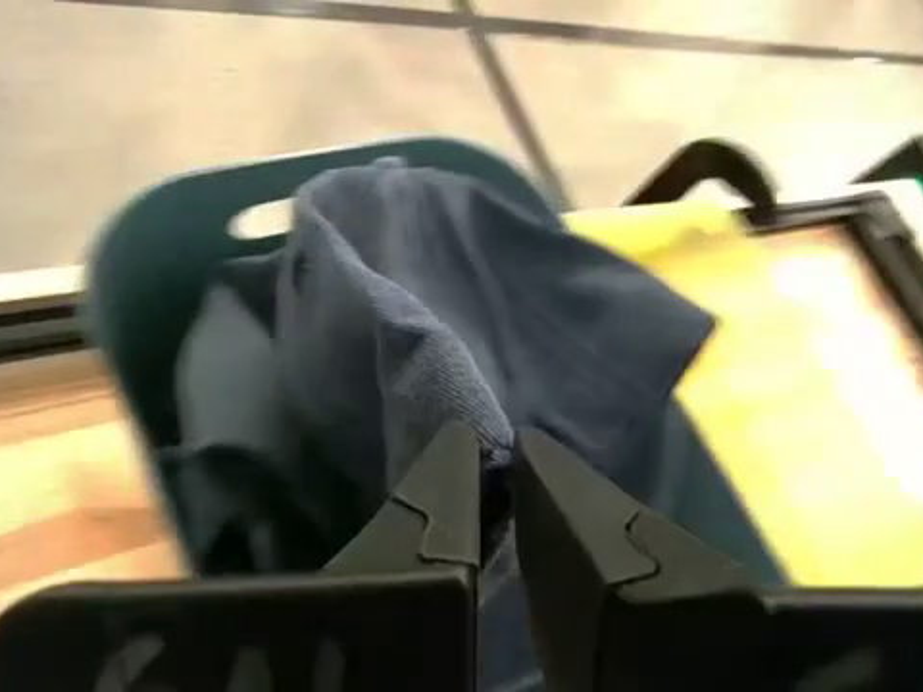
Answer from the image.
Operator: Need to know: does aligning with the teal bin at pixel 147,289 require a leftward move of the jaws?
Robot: yes
